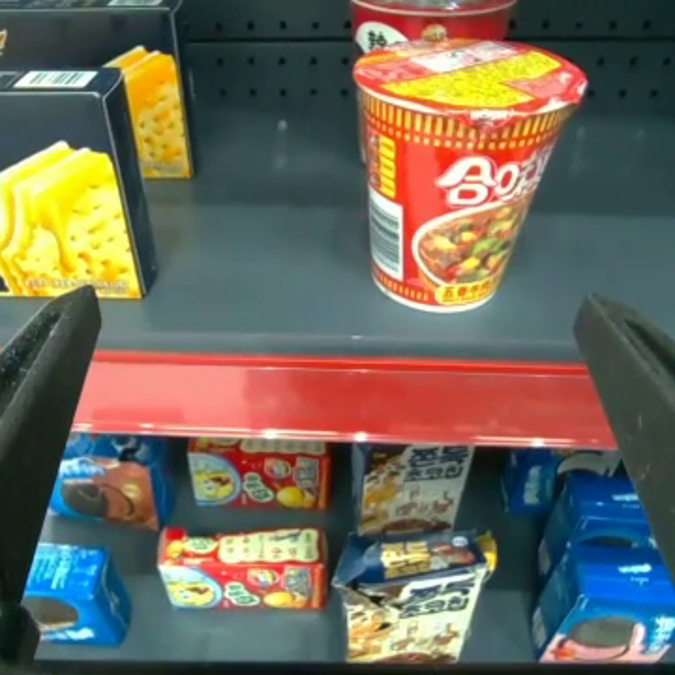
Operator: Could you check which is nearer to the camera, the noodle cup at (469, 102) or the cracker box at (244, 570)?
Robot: the noodle cup
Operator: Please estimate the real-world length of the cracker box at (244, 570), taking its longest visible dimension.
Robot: approx. 15.2 cm
